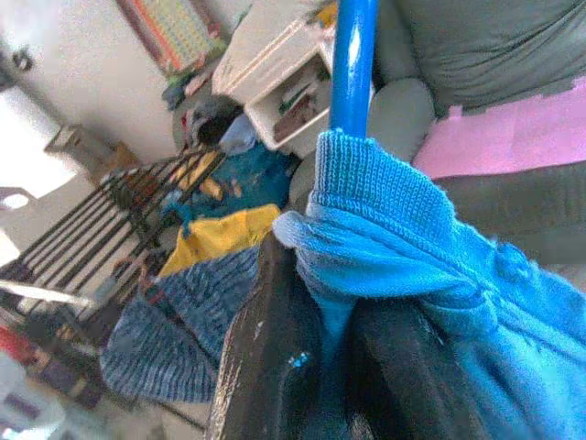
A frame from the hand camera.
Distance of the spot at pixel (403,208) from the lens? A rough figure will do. 7 cm
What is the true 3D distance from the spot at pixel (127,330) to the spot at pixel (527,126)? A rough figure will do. 104 cm
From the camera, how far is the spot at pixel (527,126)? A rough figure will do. 92 cm
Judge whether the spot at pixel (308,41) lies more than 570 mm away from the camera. Yes
